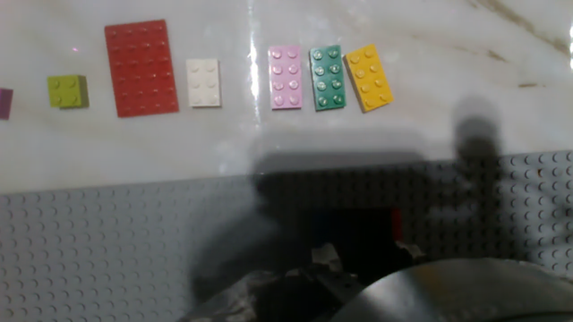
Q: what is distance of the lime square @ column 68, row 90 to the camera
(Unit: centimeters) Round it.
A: 21
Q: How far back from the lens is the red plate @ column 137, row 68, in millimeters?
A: 216
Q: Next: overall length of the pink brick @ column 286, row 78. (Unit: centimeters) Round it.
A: 3
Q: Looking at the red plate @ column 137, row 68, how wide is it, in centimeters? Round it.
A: 3
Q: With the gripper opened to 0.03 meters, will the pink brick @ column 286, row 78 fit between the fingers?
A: yep
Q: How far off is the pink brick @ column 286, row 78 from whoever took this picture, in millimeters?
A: 214
